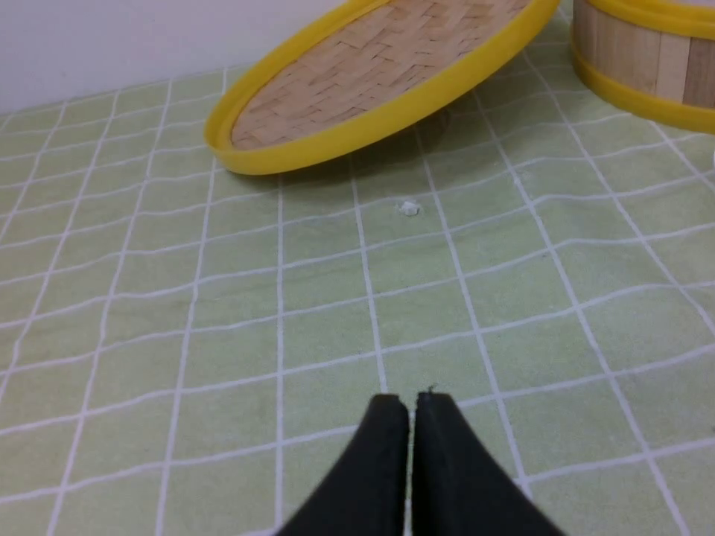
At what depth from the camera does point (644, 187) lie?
14.54 inches

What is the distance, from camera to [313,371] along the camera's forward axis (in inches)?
12.50

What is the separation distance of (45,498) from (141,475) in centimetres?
4.2

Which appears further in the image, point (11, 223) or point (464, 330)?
point (11, 223)

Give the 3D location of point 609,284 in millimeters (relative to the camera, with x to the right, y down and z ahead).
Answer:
(121, 8, 318)

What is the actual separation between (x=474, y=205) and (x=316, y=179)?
0.368ft

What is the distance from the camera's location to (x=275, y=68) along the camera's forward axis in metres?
0.559

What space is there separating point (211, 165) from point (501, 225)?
21.9 cm

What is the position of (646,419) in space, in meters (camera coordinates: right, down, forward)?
(0.115, 0.060, 0.262)

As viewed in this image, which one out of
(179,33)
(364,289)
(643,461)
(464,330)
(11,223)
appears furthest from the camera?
(179,33)

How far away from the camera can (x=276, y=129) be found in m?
0.482

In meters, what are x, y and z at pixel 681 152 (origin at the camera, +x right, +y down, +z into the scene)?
(0.189, -0.068, 0.386)

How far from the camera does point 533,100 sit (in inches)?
18.08

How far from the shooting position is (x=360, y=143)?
368 mm

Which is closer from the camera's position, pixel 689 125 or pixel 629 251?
pixel 629 251

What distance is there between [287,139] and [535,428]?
0.876 ft

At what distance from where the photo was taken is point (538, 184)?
1.269 feet

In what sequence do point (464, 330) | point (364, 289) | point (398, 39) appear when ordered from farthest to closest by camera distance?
point (398, 39), point (364, 289), point (464, 330)

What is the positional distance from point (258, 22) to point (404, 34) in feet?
0.465

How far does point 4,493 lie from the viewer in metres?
0.300

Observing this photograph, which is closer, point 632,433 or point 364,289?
point 632,433

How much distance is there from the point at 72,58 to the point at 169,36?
8.6 centimetres

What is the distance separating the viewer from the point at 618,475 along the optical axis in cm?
24.7
